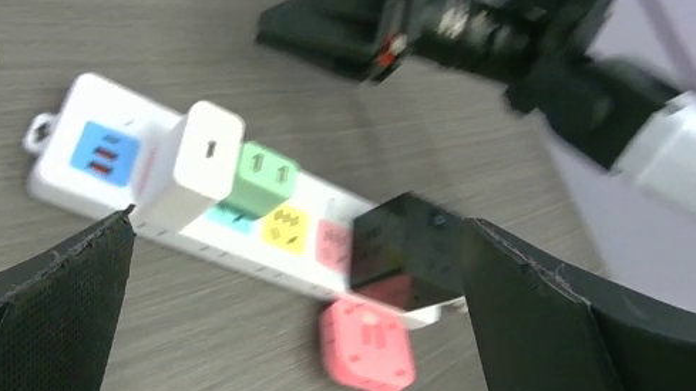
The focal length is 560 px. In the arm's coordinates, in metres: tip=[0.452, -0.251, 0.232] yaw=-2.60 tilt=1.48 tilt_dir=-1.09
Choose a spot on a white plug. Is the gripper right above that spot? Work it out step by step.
White plug: pixel (192, 171)
Where the gripper would land: (87, 377)
Gap right in the picture ≈ 0.012 m
Gap up in the picture ≈ 0.088 m
Picture right, in the arm's axes = (cos(yaw), sin(yaw)) = (cos(-2.60), sin(-2.60)) = (-0.857, -0.516)
Picture up, in the arm's axes = (-sin(yaw), cos(yaw)) = (0.516, -0.857)
Move = gap right × picture right + gap up × picture up = 0.012 × (-0.857, -0.516) + 0.088 × (0.516, -0.857) = (0.035, -0.082) m
Target = tip + move = (0.452, -0.251) + (0.035, -0.082) = (0.487, -0.333) m
Distance to move = √(0.035² + (-0.082)²) = 0.089 m
Lined up (within 0.02 m)? 0.089 ≥ 0.02, so no
